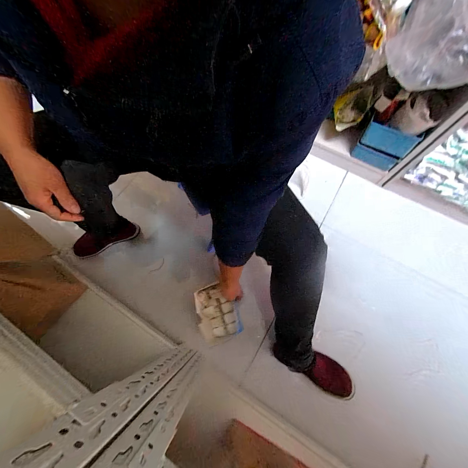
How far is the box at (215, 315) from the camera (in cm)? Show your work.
Opposite edges: (214, 282), (213, 341)
Real size ≈ 18.7 cm
Size in pixels = √((214 − 213)² + (341 − 282)²) = 59 px
Focal length ≈ 210 px
Depth = focal length × real size ÷ size in pixels = 210 × 18.7 ÷ 59 = 66.6 cm
